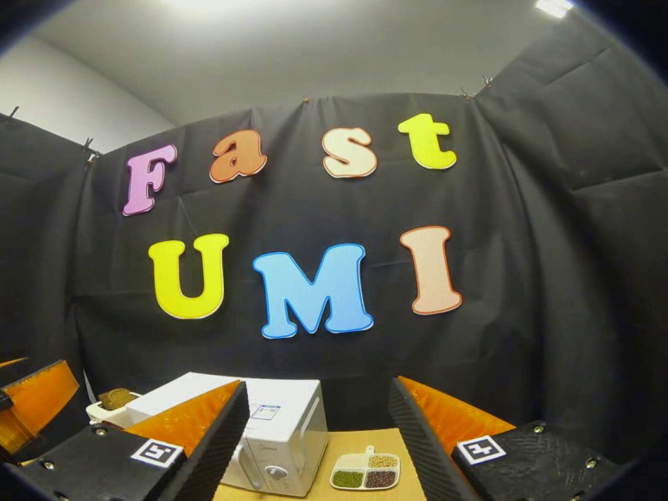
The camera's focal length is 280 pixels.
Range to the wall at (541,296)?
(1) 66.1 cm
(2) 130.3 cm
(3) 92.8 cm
1

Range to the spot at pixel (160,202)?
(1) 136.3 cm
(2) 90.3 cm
2

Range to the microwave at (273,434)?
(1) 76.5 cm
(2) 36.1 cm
2

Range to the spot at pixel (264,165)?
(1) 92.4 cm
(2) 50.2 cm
1

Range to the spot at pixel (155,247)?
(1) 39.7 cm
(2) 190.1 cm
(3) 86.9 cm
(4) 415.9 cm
3

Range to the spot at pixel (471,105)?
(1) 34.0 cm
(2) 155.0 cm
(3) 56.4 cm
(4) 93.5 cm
4

